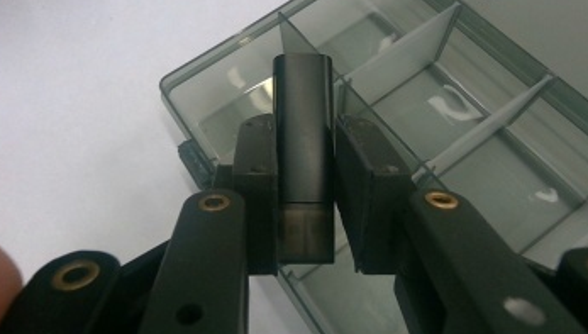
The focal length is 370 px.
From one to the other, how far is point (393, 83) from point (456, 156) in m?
0.049

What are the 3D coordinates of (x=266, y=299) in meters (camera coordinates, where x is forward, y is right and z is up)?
(0.163, -0.012, -0.058)

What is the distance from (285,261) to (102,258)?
1.89 inches

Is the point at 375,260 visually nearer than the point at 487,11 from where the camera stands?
Yes

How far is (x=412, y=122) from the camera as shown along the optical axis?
186mm

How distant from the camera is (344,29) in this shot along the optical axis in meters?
0.209

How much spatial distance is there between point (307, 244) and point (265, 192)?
0.026m

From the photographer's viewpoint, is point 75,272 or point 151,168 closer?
point 75,272

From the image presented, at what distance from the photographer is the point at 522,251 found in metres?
0.161

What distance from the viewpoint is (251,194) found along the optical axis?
3.15 inches

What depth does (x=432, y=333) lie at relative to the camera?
65 mm

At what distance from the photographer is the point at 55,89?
211mm

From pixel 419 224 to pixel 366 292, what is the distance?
10.0 centimetres

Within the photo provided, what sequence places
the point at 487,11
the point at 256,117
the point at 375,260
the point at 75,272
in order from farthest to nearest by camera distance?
the point at 487,11, the point at 256,117, the point at 375,260, the point at 75,272

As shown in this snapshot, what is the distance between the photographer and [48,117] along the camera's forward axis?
20.5cm

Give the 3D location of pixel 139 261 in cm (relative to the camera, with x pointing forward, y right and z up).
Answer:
(7.0, -3.0, -1.8)

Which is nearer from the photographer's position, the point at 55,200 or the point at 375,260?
the point at 375,260

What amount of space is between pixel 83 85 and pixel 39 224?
0.271ft

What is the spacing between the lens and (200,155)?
0.482 feet

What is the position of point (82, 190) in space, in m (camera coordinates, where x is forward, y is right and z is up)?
(0.188, -0.111, -0.012)

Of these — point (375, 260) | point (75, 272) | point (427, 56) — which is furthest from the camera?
point (427, 56)

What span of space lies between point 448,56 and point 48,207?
8.85 inches

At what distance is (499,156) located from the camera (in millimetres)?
176
